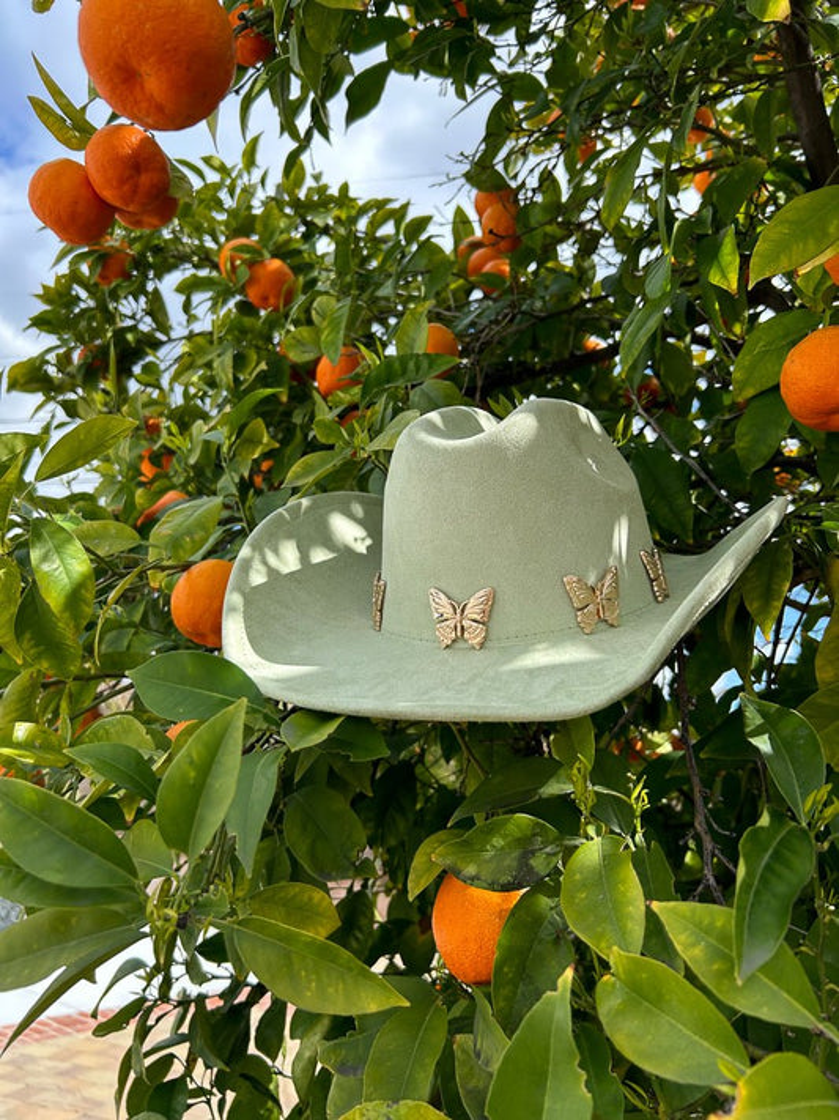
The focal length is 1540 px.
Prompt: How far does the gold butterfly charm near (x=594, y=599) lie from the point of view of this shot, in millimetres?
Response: About 1022 millimetres.

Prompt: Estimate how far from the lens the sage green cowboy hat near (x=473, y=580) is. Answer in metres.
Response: Looks like 1.03 metres.

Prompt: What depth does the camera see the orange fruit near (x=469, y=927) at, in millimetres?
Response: Around 942 millimetres.

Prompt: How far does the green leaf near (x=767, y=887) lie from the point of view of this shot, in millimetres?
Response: 757 millimetres from the camera.

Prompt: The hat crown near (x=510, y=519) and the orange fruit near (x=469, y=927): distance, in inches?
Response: 10 inches or so.

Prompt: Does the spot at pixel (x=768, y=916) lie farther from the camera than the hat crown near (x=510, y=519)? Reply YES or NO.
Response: NO

